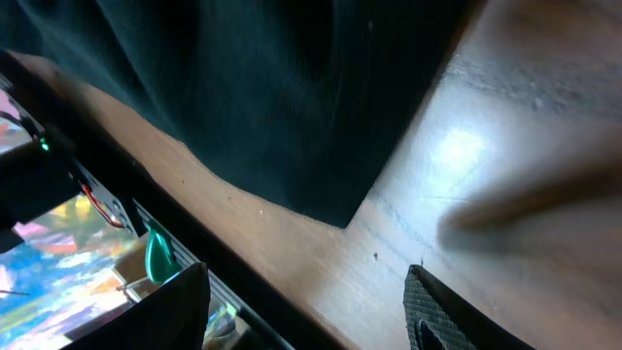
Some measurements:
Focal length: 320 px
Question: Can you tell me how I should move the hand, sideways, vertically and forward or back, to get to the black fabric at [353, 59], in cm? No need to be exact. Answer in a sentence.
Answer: That's 1 cm right, 7 cm up and 0 cm forward.

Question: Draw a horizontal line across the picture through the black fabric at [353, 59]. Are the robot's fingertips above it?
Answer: No.

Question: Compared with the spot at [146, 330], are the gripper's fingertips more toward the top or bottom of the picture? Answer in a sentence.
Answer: The gripper's fingertips are nearer the top of the picture than the spot at [146, 330].

